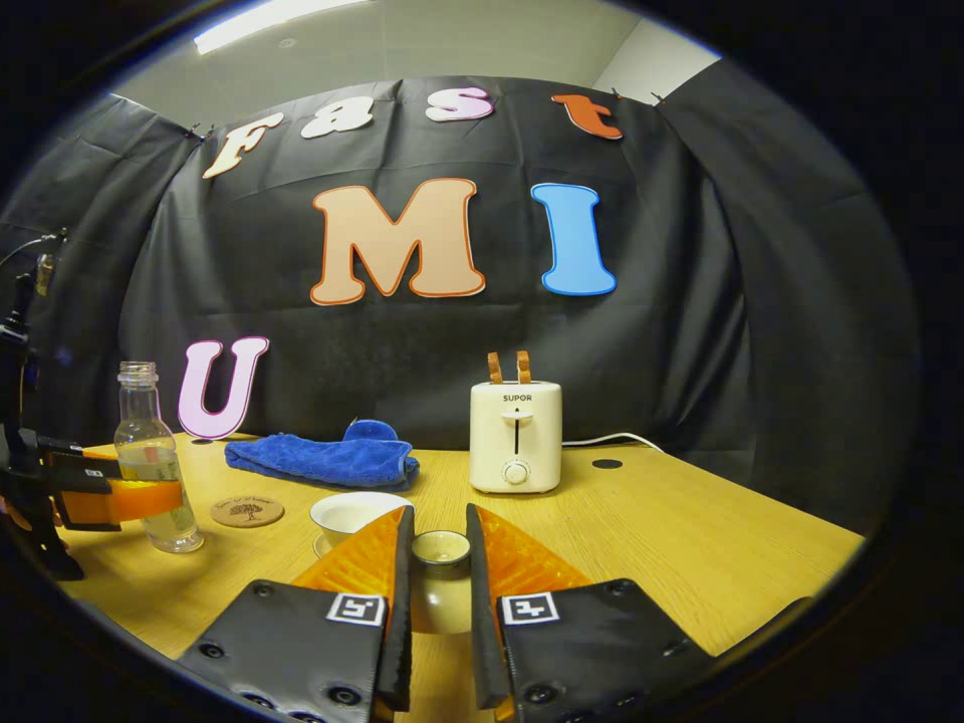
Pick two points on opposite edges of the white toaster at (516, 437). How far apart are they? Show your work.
Actual span ≈ 12.8 cm
Edge pixels: (470, 437), (561, 437)
Apparent span = 561 - 470 = 91 px
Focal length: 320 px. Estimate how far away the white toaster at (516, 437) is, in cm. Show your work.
Distance = focal length × actual span / apparent span = 320 × 12.8 / 91 = 45.0 cm
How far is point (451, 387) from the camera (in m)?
0.717
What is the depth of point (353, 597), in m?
0.063
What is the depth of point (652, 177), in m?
0.583
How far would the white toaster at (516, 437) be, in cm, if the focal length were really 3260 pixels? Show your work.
Distance = focal length × actual span / apparent span = 3260 × 12.8 / 91 = 458.5 cm
